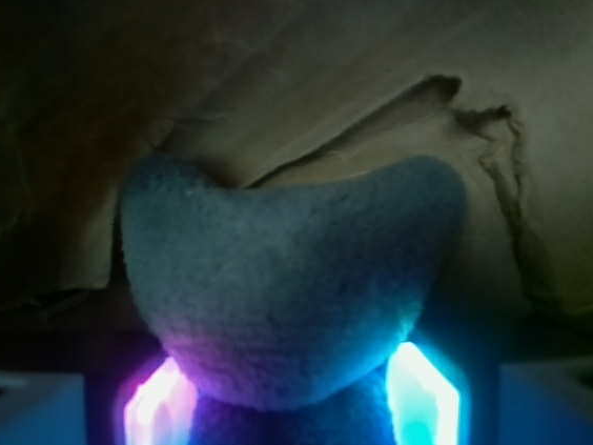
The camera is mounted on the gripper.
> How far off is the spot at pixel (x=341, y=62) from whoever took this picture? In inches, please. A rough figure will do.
3 in
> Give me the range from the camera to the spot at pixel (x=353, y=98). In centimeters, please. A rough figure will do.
7 cm
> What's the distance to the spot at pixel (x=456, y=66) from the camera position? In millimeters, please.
66 mm
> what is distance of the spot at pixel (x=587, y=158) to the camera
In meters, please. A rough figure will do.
0.06 m
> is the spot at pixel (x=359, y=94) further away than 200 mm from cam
No
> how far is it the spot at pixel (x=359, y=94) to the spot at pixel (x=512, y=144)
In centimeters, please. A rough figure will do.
3 cm
